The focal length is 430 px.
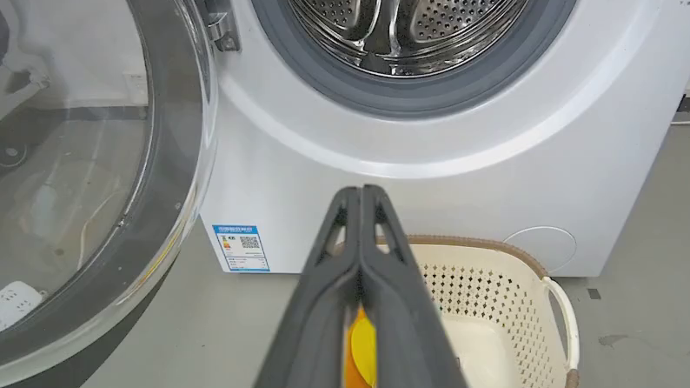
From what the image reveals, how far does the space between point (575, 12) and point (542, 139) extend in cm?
14.2

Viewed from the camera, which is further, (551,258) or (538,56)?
(551,258)

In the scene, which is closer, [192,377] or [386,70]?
[386,70]

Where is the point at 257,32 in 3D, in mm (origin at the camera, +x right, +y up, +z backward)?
(-95, 178, -474)

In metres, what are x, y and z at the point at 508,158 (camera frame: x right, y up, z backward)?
(0.204, 0.045, -0.514)

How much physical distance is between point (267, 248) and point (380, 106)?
29.2 centimetres

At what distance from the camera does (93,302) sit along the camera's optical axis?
12.19 inches

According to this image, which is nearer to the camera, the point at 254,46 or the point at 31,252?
the point at 31,252

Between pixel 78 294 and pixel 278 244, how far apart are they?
0.347m

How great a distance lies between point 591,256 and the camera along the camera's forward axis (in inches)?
24.17

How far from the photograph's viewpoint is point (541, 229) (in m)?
0.584

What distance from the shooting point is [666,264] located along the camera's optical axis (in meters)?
0.684

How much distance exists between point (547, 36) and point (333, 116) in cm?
25.6

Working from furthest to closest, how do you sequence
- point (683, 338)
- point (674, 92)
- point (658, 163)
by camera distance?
point (658, 163) → point (683, 338) → point (674, 92)

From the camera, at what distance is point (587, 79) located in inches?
18.08

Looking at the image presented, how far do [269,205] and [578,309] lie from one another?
19.83 inches

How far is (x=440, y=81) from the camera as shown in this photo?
50.5 centimetres

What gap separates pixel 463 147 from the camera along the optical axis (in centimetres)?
52.9

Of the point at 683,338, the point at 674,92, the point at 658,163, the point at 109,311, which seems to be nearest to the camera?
the point at 109,311

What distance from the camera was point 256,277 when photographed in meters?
0.737

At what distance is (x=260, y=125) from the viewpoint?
1.730 feet

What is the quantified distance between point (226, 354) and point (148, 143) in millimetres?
388

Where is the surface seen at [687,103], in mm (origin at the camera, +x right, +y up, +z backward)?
(852, 226, -977)
